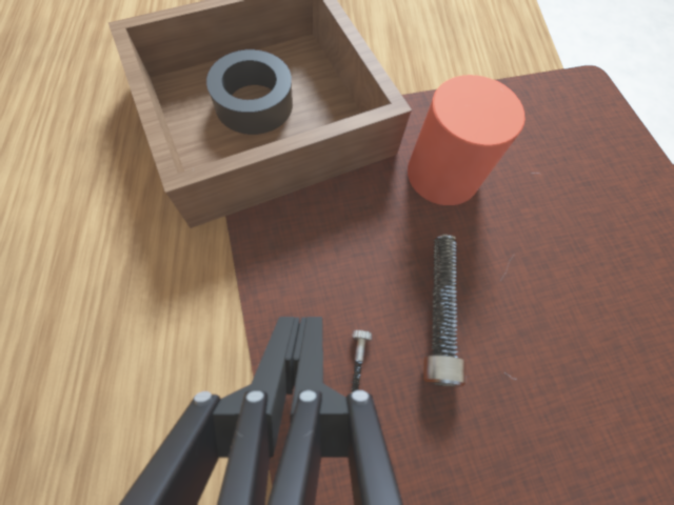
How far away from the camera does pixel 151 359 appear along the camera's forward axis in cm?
17.7

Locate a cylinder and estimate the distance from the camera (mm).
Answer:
(463, 138), 169 mm

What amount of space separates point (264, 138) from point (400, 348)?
5.73 inches

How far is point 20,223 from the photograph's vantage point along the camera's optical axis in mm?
200

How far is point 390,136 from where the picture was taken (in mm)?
209

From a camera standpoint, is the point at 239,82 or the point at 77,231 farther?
the point at 239,82

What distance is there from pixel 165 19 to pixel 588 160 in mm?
270

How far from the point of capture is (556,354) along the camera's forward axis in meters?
0.19

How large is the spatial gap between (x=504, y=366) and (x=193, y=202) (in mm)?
174

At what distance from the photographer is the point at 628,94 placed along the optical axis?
1300 mm

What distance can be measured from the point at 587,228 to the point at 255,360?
0.20m

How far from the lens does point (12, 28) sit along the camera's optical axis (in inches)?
10.04

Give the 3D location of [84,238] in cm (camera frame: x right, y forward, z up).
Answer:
(-13.5, 19.8, 0.8)

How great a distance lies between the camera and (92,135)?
0.737ft

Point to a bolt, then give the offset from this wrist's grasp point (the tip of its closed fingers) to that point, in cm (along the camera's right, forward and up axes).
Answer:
(359, 356), offset (2.7, 1.0, -1.3)

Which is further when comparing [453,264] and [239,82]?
[239,82]

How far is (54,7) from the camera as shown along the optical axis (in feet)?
0.87

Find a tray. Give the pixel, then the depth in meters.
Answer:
(319, 99), 0.240 meters

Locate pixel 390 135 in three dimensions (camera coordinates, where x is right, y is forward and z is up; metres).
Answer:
(0.030, 0.208, 0.066)

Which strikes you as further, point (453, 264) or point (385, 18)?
point (385, 18)
